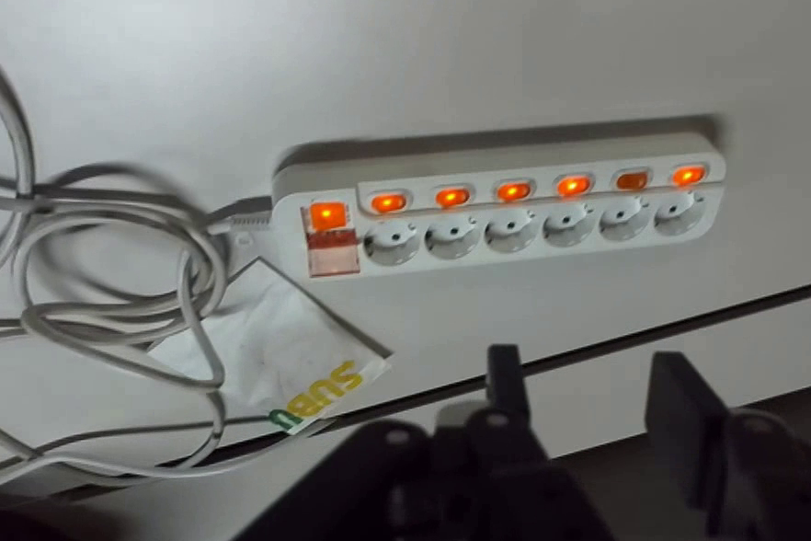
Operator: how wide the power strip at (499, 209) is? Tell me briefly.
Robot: The power strip at (499, 209) is approximately 8.1 centimetres in width.
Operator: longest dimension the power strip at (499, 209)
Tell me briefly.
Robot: End to end, the power strip at (499, 209) spans about 31.7 centimetres.
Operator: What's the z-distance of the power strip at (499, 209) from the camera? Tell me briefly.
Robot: From the viewpoint of this photo, the power strip at (499, 209) is 45.7 centimetres away.
